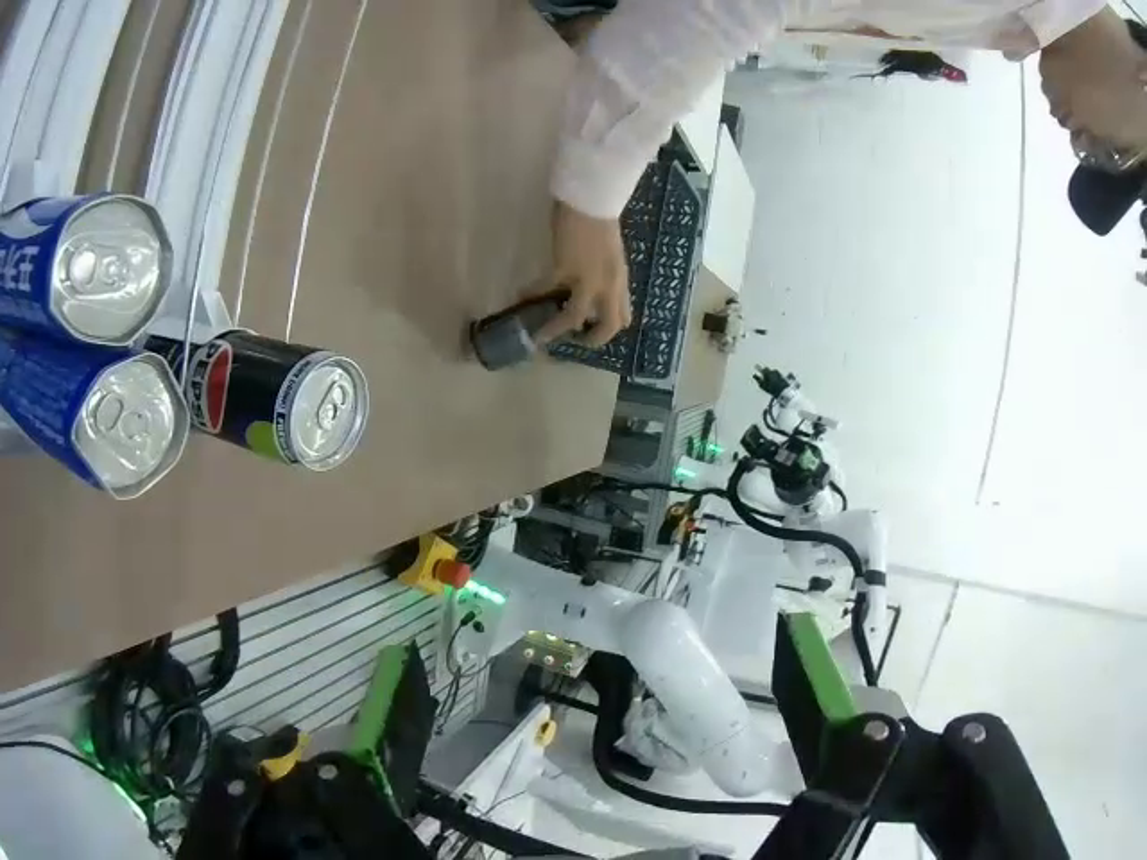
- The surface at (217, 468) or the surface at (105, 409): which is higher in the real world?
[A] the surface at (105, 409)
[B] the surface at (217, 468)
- A
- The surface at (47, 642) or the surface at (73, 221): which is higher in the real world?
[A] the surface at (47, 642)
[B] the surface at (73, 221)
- B
